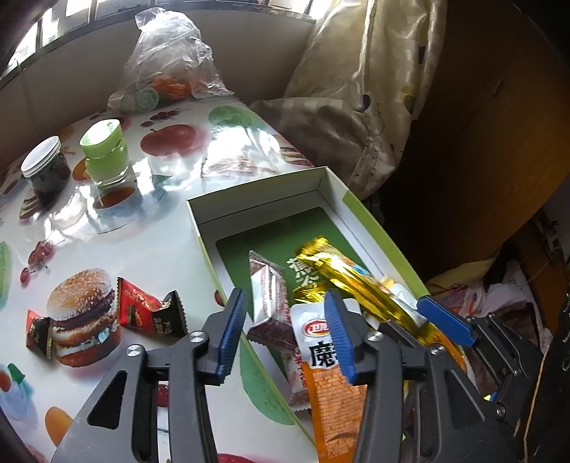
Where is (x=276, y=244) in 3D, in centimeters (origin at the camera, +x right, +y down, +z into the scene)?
(-0.6, 0.5, 19.4)

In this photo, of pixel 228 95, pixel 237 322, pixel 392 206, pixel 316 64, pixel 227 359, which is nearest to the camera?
pixel 227 359

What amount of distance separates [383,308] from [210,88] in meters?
0.380

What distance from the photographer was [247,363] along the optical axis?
0.137 metres

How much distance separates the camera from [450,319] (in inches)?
4.55

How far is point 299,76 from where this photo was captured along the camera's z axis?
0.481 meters

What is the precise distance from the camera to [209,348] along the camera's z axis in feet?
0.236

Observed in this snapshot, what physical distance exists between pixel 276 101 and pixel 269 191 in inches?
17.49

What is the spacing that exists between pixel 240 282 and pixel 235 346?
0.084 meters

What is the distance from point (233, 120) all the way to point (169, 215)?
19.8cm

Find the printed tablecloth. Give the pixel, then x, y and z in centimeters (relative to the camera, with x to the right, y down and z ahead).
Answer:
[150, 246], at (-11.7, 0.6, 16.7)

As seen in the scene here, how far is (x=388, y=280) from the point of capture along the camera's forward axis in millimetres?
183

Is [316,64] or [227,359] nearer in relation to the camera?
[227,359]

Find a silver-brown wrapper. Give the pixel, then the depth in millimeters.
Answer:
(271, 303), 131 millimeters

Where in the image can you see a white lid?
[41, 155]

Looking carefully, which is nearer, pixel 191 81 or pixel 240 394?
pixel 240 394

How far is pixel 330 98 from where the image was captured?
467mm

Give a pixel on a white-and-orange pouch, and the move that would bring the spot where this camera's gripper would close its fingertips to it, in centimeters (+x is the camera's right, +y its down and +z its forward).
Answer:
[321,356], offset (2.4, 3.7, -1.1)

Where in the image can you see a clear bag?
[167, 64]

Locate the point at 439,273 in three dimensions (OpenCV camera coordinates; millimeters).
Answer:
(648, 141, 734)

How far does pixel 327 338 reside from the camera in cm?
12.7

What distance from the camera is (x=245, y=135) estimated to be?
282 mm

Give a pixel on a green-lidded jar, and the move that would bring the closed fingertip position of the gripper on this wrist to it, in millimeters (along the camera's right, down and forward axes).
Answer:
(105, 153), offset (-184, -124, 28)
